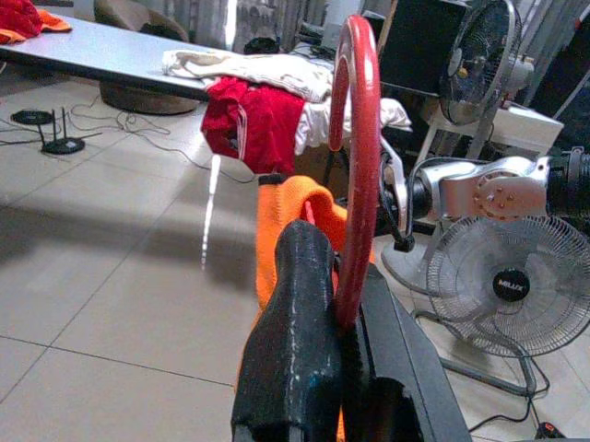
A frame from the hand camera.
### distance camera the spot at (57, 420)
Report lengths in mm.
Around 810 mm.

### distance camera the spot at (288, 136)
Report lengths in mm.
Around 869 mm.

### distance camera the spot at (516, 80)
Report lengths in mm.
Around 1218 mm.

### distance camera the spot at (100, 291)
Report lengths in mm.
Around 1100 mm.

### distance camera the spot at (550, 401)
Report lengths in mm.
Around 1179 mm.

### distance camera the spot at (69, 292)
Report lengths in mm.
Around 1069 mm.

